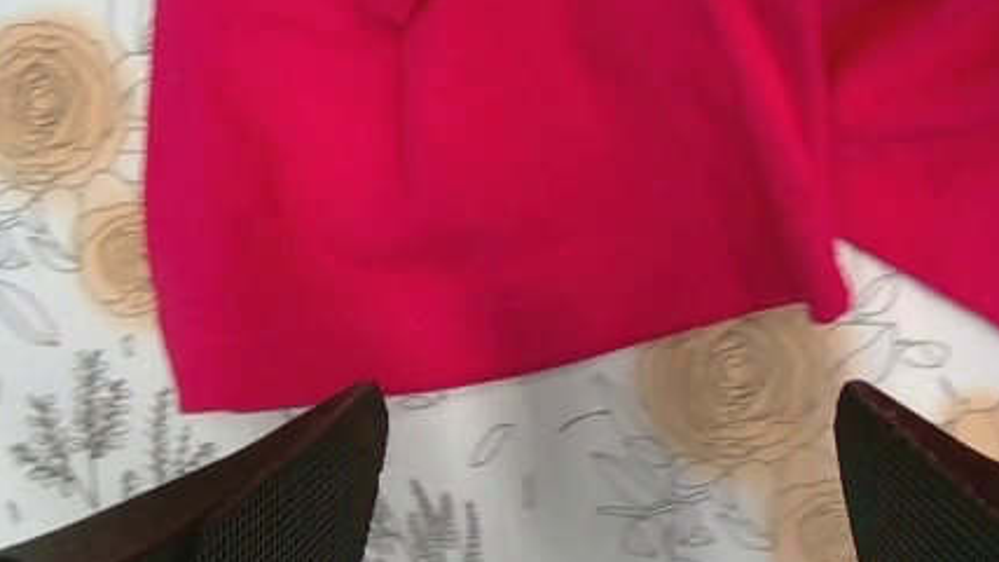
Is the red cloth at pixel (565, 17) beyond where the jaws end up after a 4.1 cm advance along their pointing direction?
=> Yes.
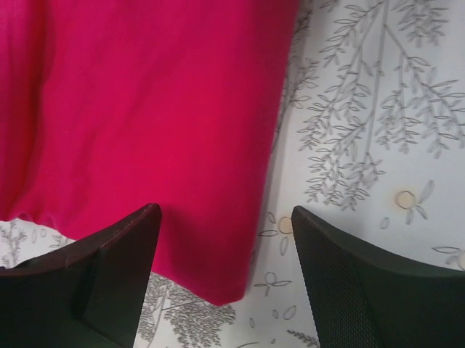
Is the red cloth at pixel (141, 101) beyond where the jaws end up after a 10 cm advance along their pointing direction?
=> No.
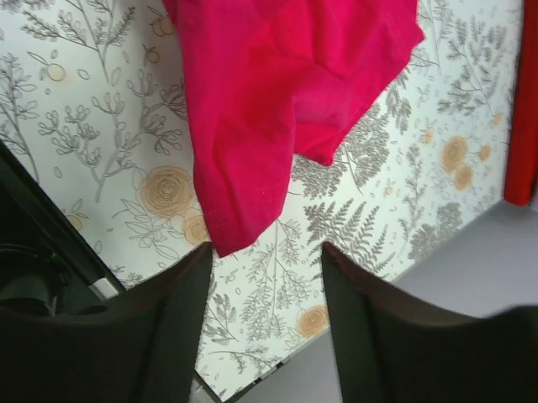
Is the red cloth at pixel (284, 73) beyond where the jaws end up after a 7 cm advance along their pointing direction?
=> Yes.
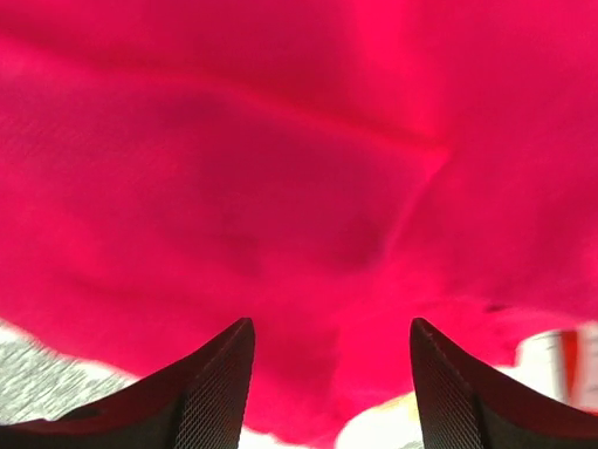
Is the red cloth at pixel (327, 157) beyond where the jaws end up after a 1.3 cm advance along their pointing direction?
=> Yes.
